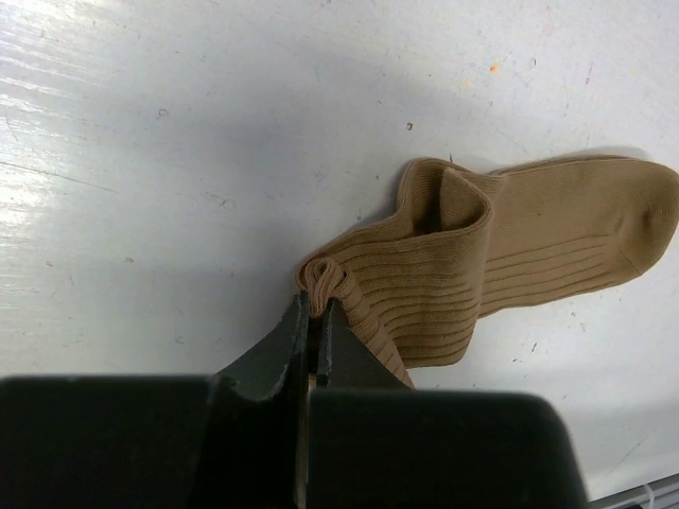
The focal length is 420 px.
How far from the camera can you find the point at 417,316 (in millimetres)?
183

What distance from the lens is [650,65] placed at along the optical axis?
0.202 metres

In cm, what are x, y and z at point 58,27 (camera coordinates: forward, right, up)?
(10.6, -7.2, 5.9)

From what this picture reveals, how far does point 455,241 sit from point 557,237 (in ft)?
0.289

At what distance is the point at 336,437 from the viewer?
0.103ft

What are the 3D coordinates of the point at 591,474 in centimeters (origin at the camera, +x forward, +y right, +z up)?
(37.7, 23.3, -20.0)

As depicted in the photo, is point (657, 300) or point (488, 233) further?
point (657, 300)

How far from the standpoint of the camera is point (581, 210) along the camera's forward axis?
0.717 feet

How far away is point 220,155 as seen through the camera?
0.442ft

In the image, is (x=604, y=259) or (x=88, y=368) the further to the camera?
(x=604, y=259)

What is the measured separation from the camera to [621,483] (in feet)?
1.378

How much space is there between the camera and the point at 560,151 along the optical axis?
19.9cm

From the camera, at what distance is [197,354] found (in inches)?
6.30

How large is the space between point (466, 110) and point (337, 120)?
0.187 feet

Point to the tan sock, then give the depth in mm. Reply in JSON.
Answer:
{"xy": [509, 255], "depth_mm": 212}

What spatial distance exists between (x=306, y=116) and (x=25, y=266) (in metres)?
0.099

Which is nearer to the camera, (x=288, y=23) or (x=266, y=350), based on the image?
(x=266, y=350)

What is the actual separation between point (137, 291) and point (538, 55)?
0.183 metres
